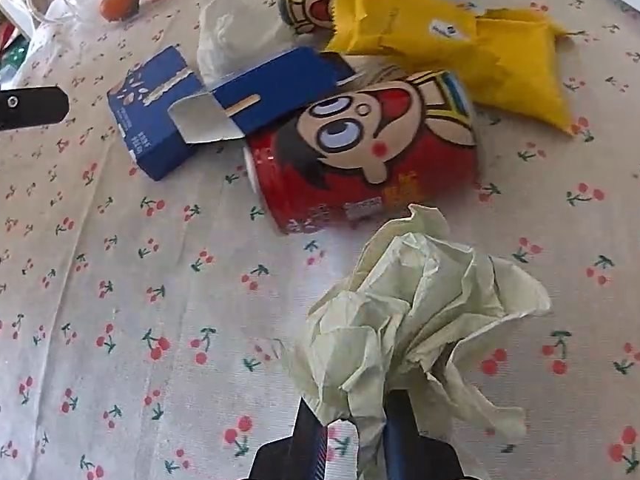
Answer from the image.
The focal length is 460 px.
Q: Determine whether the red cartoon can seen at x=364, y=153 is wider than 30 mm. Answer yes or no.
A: Yes.
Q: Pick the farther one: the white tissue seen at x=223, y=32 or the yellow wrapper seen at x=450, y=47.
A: The white tissue.
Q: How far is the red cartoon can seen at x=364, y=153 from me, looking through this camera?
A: Roughly 0.157 m.
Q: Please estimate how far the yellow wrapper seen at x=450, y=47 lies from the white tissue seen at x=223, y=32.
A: Roughly 0.129 m.
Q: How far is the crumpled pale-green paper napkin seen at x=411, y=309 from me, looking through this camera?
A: Roughly 0.114 m.
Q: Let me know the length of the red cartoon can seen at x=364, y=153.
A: Roughly 0.082 m.
